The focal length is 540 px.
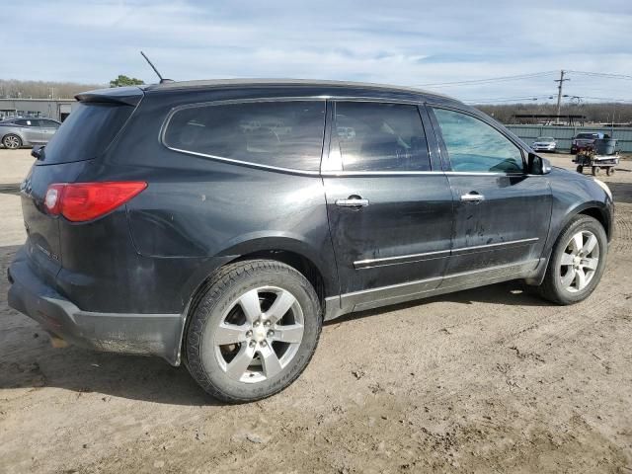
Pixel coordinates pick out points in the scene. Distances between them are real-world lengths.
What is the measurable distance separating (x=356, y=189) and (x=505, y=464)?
1.69 metres

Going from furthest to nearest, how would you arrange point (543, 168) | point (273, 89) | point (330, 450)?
point (543, 168), point (273, 89), point (330, 450)

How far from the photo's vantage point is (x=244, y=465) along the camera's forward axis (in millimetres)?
2529

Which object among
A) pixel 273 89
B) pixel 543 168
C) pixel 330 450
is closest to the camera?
pixel 330 450

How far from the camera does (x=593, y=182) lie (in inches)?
188

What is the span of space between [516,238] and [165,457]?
2.98m

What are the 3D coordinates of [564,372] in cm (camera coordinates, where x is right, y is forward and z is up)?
(159, 345, -87)

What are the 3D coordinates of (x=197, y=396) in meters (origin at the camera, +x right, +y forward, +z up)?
(-0.69, 3.13, -0.93)

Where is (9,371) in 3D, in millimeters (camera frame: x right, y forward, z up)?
(-1913, 3354, -841)

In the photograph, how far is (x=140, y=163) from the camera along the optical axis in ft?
8.94

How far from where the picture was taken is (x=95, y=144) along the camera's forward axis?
2.80m

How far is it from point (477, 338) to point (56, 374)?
2.88m

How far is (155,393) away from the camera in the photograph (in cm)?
315

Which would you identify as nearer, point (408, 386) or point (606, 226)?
point (408, 386)

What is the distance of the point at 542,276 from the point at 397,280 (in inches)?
63.3

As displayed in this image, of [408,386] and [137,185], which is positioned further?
[408,386]

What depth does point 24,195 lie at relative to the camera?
320 centimetres

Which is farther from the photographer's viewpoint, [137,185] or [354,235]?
[354,235]

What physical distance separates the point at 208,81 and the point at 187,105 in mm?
447

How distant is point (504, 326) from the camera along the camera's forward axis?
13.8 ft

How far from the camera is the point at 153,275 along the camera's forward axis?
272cm

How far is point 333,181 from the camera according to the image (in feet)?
10.6

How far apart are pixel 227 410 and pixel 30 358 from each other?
1.50m
